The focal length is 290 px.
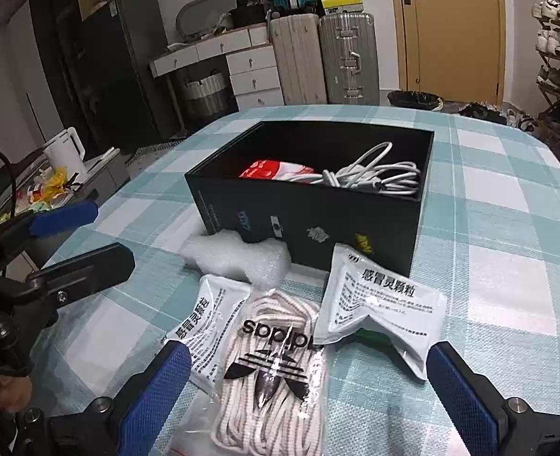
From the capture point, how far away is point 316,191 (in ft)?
0.558

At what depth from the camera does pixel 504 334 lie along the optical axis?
0.443ft

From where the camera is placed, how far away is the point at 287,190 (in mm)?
181

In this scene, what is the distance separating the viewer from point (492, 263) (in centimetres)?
18.1

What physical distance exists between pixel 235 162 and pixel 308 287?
140 mm

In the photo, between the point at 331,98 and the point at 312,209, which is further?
the point at 331,98

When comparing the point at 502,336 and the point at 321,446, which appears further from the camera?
the point at 502,336

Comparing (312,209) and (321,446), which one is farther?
(312,209)

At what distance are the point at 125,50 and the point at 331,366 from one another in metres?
2.514

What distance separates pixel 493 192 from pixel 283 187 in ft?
0.790

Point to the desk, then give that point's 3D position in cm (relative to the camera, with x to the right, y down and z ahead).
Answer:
(529, 277), at (19.6, 3.3, 16.0)

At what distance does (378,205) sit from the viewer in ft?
0.505

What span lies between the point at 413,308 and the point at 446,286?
0.142ft

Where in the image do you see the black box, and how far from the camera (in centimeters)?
(314,216), 18.4 centimeters

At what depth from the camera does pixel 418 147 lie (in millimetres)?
223

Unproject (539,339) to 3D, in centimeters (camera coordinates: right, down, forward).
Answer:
(17.3, 6.9, 12.1)

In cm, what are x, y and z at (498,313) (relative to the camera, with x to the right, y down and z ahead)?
(14.9, 5.4, 14.8)

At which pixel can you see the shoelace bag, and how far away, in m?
(270, 380), 0.131 m

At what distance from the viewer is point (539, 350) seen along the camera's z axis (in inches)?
4.57

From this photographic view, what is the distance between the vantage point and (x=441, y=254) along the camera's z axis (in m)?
0.201
